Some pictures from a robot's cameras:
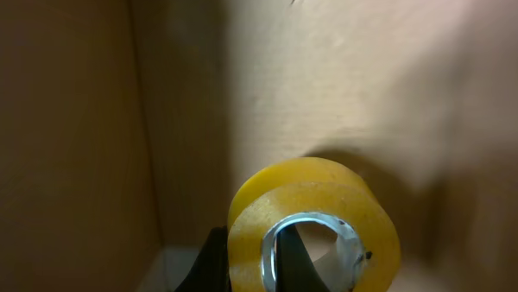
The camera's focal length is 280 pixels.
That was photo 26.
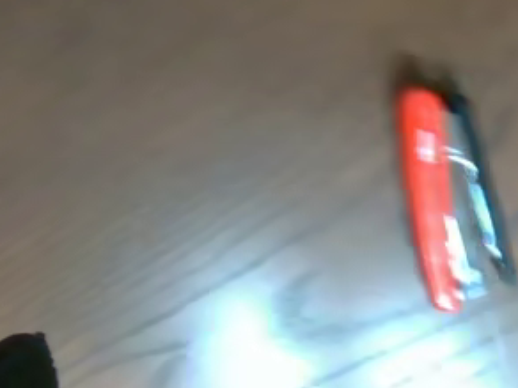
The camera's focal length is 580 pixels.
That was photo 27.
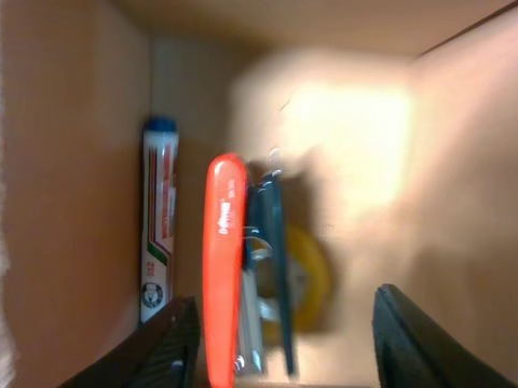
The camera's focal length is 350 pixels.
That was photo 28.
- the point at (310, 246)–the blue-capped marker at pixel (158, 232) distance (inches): 3.0
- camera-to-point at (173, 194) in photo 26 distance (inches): 5.3
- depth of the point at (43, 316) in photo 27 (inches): 11.3
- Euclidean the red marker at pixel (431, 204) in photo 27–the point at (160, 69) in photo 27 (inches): 5.2
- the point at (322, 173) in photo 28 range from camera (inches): 7.1
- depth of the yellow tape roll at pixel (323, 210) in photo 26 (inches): 3.2
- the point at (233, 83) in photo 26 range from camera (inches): 4.6
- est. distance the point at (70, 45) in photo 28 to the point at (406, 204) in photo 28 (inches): 6.4
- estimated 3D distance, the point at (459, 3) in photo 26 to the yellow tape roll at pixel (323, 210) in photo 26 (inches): 3.5
